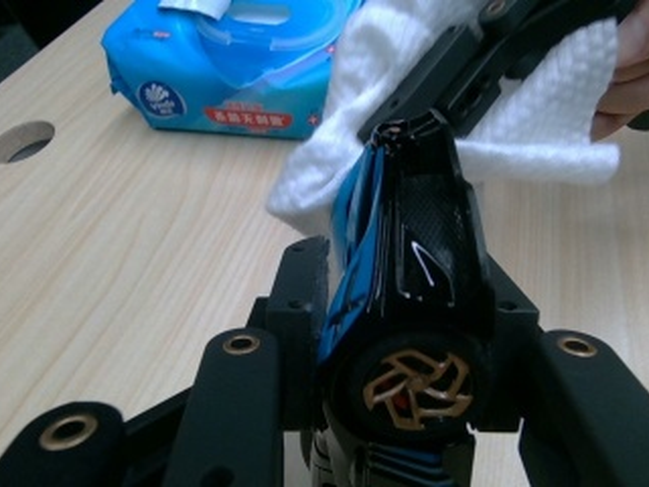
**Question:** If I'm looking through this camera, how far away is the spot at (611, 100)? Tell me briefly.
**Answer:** Approximately 6.8 inches.

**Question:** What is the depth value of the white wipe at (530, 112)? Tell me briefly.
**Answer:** Close to 5.6 inches.

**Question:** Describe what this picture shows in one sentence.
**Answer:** A black gripper holds a shiny black and blue object above a light wood-grain surface, with a white textured cloth and a blue pack of wipes behind it and part of a hand at the right edge.

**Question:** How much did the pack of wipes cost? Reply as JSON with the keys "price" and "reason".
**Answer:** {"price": null, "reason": "The photo doesn't show what the pack cost."}

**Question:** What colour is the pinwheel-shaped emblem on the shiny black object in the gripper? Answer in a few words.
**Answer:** Gold or bronze

